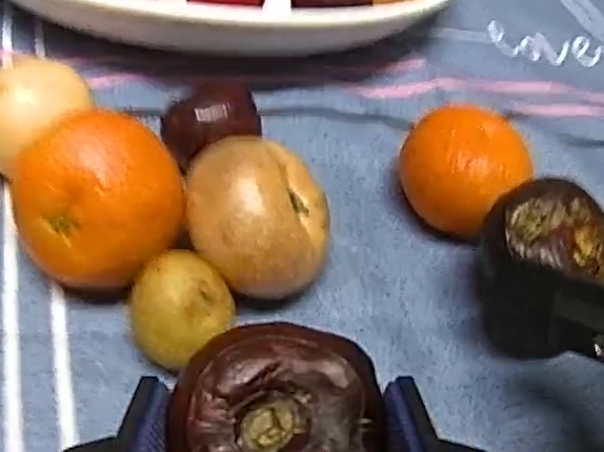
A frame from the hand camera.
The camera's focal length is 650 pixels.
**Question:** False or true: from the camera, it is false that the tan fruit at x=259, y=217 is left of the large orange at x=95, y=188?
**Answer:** true

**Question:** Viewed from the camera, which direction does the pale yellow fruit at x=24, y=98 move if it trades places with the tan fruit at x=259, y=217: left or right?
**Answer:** right

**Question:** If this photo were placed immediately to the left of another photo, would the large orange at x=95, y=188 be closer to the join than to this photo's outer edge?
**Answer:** no

